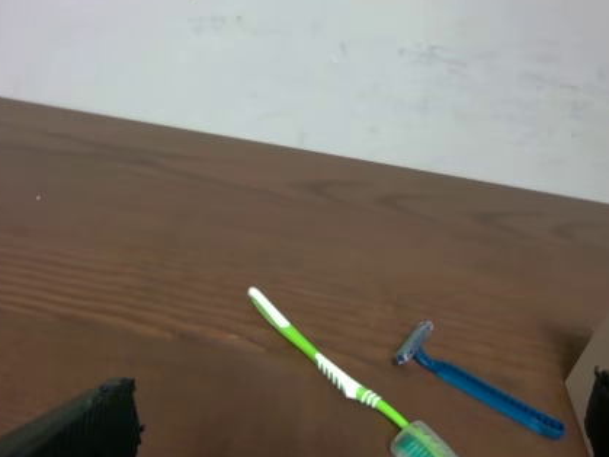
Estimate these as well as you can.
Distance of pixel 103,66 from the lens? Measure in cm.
Looks like 60.6 cm.
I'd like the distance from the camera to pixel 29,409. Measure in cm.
Somewhere near 27.5 cm.
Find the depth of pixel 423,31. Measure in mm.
527 mm, roughly.
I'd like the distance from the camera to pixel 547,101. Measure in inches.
Around 21.4 in.
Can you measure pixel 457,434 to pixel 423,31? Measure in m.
Just about 0.431 m.
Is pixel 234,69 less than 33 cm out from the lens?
no
